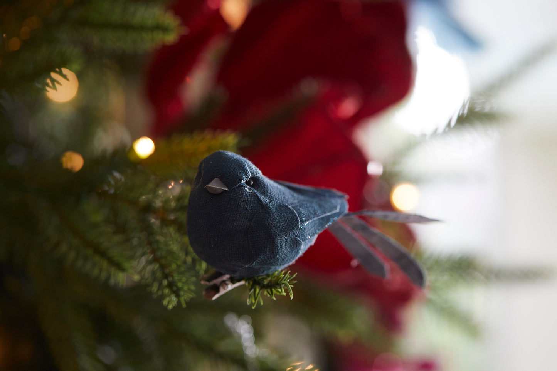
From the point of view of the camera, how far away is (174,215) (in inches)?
8.7

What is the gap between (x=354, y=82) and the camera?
400 mm

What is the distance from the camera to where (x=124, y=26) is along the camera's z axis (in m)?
0.26

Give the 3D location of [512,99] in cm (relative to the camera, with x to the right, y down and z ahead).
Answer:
(47, -17, 68)

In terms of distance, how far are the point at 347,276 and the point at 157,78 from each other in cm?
31

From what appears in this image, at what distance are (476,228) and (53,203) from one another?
0.82 m

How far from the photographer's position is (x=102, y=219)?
274mm

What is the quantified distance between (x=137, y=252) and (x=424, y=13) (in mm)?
383

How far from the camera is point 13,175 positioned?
0.95 ft

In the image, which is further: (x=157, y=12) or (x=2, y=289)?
(x=2, y=289)

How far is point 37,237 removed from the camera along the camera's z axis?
338mm

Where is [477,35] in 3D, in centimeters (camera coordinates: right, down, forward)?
(23, -17, 40)

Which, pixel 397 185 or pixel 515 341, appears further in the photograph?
pixel 515 341

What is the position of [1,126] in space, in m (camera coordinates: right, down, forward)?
(-0.32, -0.07, 0.40)

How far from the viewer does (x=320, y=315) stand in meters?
0.36

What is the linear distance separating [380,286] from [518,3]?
1.91ft

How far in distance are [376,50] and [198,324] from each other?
357 mm

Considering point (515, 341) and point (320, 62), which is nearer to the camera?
point (320, 62)

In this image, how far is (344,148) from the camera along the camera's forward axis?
1.13 ft

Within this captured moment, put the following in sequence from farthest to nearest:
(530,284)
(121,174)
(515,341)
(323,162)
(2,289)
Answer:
(515,341) > (530,284) > (2,289) > (323,162) > (121,174)

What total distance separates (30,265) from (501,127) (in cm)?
51

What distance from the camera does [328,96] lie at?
0.39 m

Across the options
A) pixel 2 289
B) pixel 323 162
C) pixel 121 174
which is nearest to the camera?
pixel 121 174
